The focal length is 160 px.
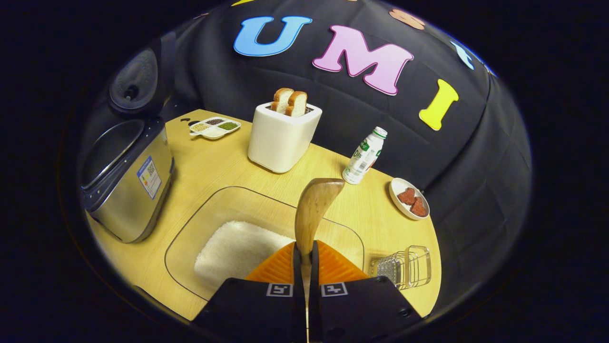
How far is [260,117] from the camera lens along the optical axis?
292 millimetres

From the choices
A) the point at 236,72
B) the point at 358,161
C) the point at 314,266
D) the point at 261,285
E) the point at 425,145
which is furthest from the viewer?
the point at 425,145

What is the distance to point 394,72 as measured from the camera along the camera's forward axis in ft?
1.333

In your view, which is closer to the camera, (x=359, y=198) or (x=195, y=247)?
(x=195, y=247)

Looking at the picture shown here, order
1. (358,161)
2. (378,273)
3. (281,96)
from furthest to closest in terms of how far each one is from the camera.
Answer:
(358,161) → (281,96) → (378,273)

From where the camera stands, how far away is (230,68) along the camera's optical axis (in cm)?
45.9

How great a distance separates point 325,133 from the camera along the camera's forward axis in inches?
25.33

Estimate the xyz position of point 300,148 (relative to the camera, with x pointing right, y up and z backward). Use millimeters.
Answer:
(-13, 79, -400)

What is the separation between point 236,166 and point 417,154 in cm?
80.7

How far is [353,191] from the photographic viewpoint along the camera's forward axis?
423mm

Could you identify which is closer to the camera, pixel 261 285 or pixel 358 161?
pixel 261 285

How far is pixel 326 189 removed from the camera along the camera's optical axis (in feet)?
0.347

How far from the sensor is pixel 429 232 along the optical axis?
0.364 meters

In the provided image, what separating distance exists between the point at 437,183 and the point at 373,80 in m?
0.786

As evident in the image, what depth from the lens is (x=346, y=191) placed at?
0.414 meters

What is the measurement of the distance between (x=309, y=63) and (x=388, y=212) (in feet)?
2.168

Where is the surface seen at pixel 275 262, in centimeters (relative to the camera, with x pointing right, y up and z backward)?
(-2.3, -7.5, -9.7)

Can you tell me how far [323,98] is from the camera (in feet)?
1.786

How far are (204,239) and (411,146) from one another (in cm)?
85.4

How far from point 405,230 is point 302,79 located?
27.32 inches

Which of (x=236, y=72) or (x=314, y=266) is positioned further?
(x=236, y=72)

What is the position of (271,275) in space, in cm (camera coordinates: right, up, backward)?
(-2.2, -7.5, -8.0)

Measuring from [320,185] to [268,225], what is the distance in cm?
20.4
